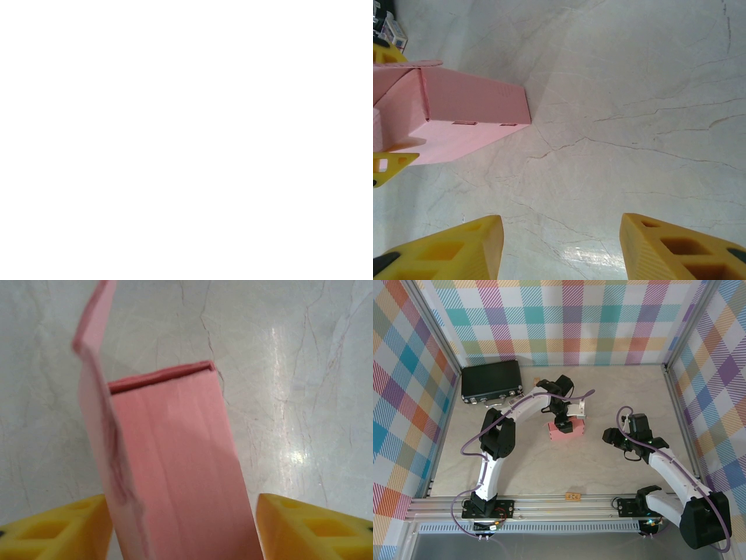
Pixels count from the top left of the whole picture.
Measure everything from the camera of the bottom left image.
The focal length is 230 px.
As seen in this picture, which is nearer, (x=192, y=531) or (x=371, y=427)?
(x=192, y=531)

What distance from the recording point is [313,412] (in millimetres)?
181

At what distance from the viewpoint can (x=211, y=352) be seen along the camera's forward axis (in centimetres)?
17.4

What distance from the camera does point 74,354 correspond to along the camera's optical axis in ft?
0.55

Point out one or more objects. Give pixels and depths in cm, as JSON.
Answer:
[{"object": "box", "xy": [175, 466], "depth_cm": 7.0}]

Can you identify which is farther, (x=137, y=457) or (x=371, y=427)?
(x=371, y=427)

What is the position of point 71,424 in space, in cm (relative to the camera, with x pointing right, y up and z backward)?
(-8.1, -0.3, -16.6)

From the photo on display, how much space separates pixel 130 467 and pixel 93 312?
0.476ft

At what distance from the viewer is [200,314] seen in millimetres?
174

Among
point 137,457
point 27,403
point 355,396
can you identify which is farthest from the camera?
point 355,396

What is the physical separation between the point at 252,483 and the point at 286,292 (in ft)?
0.50

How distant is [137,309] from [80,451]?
0.370ft

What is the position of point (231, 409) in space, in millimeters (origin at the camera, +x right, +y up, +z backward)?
(37, 8, -176)

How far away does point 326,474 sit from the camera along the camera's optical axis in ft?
0.60

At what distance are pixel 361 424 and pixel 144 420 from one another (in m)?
0.20

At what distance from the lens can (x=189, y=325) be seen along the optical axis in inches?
6.81

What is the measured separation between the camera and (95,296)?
167 millimetres

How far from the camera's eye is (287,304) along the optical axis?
17.9 cm
